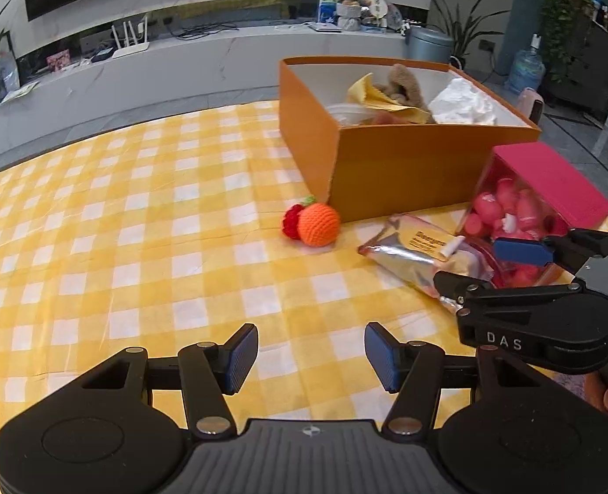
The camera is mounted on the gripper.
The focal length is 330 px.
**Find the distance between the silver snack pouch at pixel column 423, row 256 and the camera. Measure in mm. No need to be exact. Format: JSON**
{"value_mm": 267}

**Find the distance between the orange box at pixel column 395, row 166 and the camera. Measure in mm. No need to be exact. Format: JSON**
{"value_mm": 302}

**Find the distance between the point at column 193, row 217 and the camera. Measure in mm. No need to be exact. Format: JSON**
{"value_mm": 340}

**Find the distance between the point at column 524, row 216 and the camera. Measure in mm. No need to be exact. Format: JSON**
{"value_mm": 260}

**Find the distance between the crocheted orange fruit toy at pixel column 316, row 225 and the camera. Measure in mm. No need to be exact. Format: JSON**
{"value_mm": 296}

